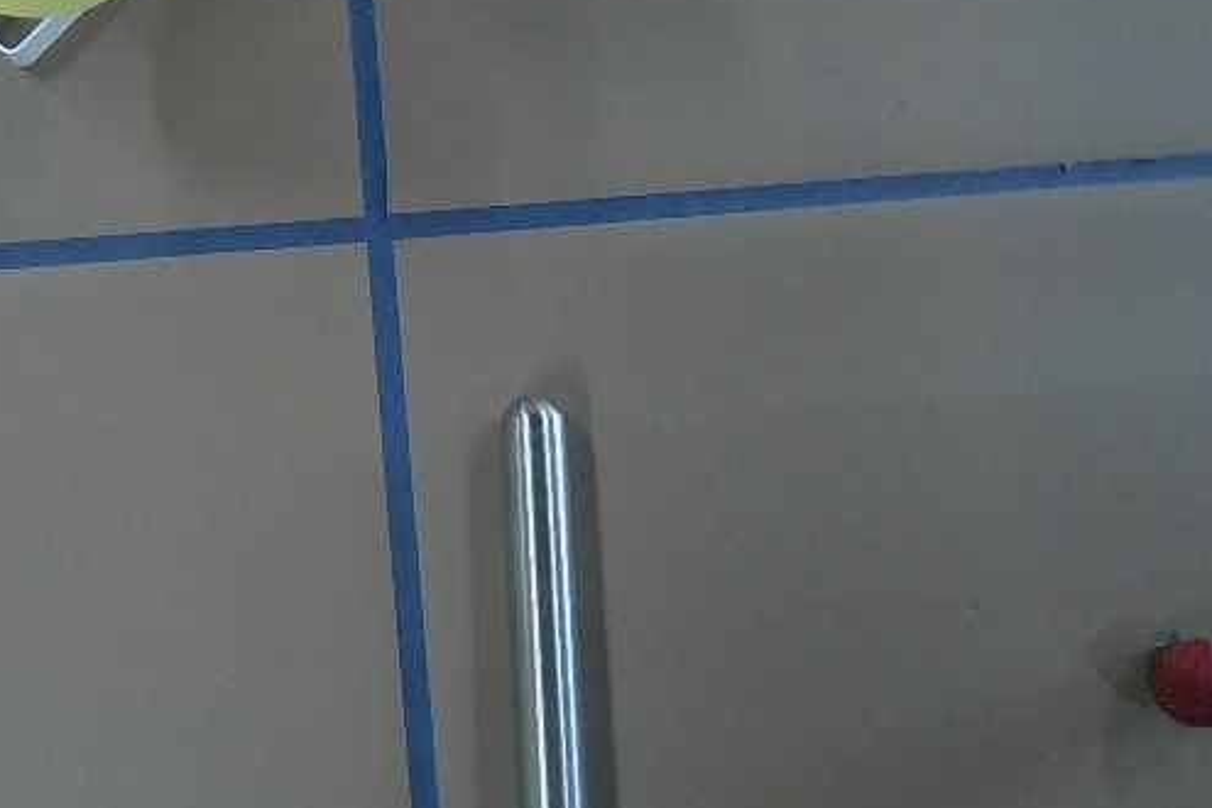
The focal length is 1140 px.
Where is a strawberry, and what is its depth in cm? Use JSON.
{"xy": [1193, 672], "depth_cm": 39.5}
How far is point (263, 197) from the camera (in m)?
0.431
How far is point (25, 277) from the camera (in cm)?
42.5
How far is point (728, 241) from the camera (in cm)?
43.4
